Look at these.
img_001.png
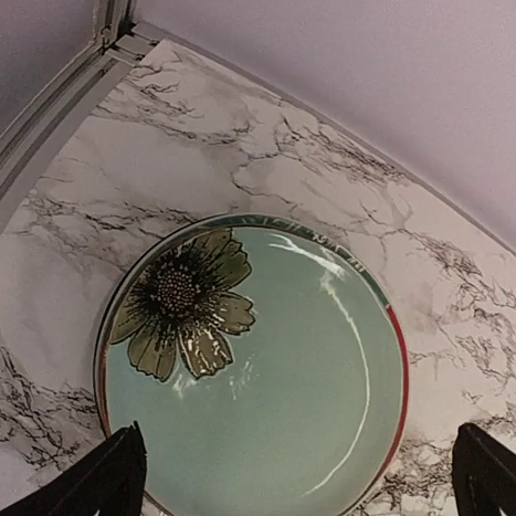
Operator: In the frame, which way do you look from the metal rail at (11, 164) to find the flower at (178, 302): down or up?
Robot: down
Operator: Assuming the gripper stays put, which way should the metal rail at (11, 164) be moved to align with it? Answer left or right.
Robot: right
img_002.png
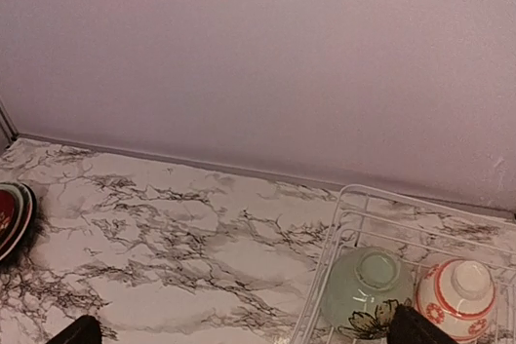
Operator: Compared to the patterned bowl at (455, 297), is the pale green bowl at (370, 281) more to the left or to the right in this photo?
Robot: left
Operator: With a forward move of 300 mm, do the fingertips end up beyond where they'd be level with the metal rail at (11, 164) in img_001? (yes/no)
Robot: yes
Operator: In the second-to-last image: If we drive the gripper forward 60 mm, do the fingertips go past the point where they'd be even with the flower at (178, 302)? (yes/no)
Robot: no
